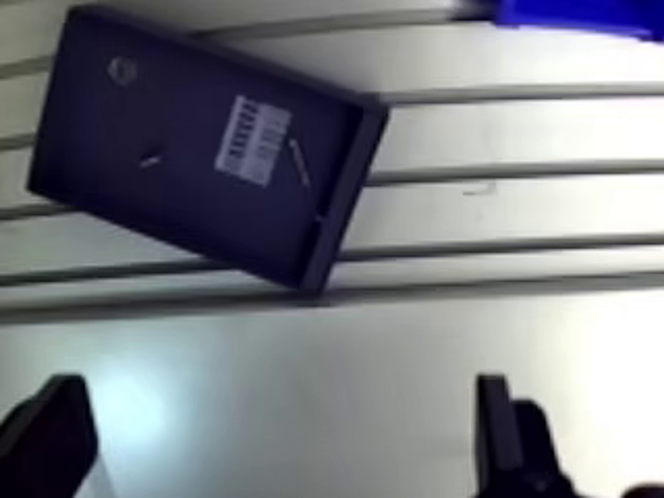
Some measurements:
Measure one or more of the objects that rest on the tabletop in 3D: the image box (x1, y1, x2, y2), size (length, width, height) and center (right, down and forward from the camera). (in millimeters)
dark purple tray: [29, 6, 388, 293], [213, 131, 25], [-87, -62, 493] mm

